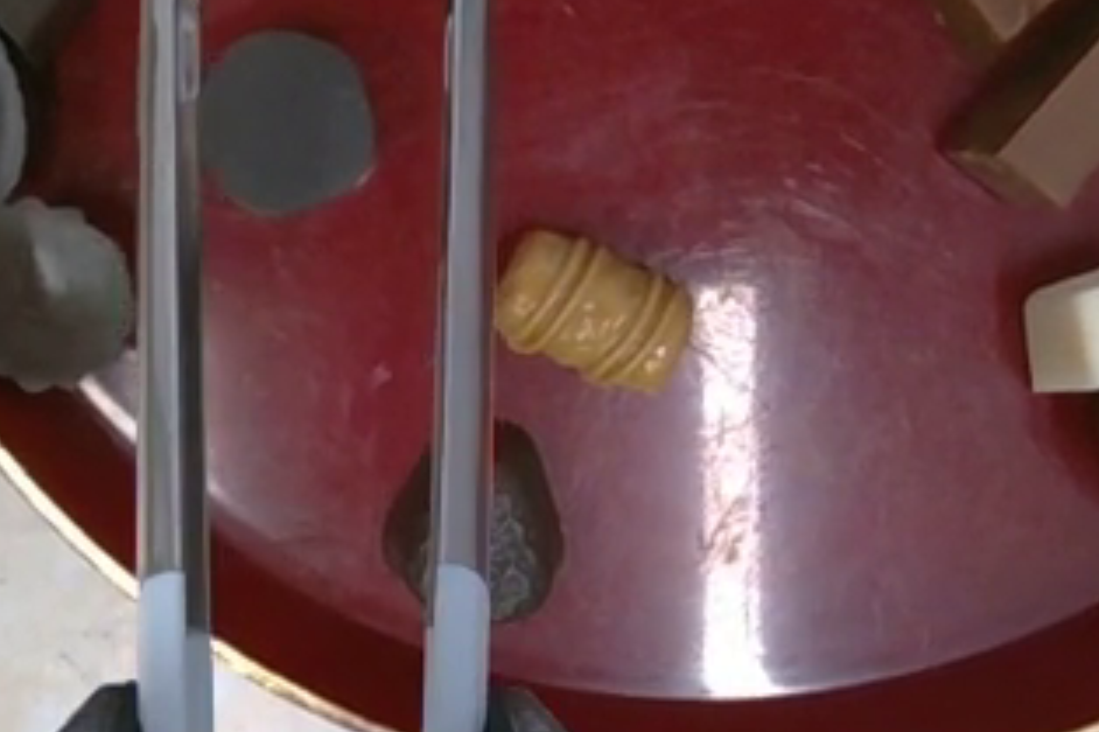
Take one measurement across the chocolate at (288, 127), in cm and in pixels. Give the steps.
Real size: about 2.9 cm
Endpoints: (288, 29), (288, 215)
Size in the image = 215 - 29 = 186 px
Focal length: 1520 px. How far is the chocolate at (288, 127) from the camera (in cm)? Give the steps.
Distance from the camera = focal length * real size / size in the image = 1520 * 2.9 / 186 = 23.7 cm
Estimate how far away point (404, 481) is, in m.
0.264
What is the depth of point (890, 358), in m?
0.259
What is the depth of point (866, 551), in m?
0.265
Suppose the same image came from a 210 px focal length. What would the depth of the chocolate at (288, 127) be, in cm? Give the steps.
Distance from the camera = focal length * real size / size in the image = 210 * 2.9 / 186 = 3.3 cm
